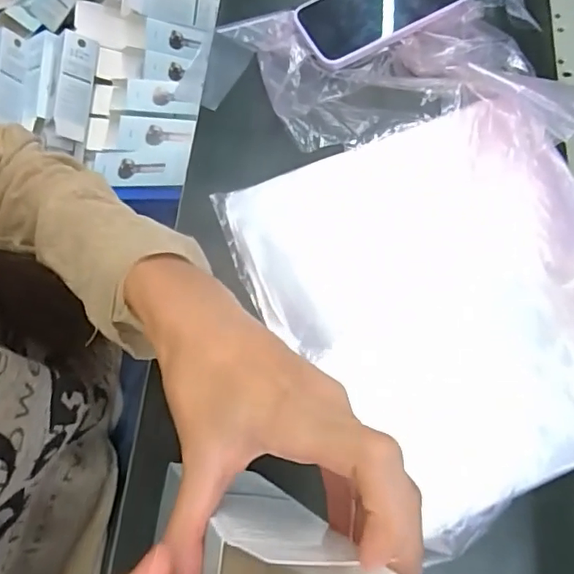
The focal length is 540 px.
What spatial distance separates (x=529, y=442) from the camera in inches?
14.29

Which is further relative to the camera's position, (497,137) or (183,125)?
(183,125)

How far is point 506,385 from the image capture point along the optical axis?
37.2cm

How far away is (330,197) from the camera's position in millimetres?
421

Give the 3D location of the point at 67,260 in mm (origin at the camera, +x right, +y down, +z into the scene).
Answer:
(-126, -17, 312)

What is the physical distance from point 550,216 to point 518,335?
0.289 feet

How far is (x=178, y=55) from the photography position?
0.921m

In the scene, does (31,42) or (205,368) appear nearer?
(205,368)

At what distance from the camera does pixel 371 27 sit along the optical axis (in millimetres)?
452

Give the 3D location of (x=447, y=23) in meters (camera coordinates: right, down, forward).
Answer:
(0.137, -0.225, 0.435)

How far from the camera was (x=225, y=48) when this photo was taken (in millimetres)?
471

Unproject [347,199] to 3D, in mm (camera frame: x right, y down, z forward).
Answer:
(47, -71, 419)

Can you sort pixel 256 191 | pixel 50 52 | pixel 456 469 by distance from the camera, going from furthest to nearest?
pixel 50 52
pixel 256 191
pixel 456 469

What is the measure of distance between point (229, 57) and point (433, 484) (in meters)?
0.374

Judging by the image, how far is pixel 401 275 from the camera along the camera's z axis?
1.334 ft

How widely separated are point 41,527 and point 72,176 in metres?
0.255

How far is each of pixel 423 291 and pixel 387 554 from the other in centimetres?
23.8

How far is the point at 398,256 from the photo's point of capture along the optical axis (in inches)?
16.10

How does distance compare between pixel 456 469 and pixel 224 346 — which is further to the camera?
pixel 456 469

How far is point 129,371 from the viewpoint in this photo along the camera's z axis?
0.537m

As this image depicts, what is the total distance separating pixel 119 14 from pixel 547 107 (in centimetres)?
81.7

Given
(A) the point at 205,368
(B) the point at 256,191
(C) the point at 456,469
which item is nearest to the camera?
(A) the point at 205,368

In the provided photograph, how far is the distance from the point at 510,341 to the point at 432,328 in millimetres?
51
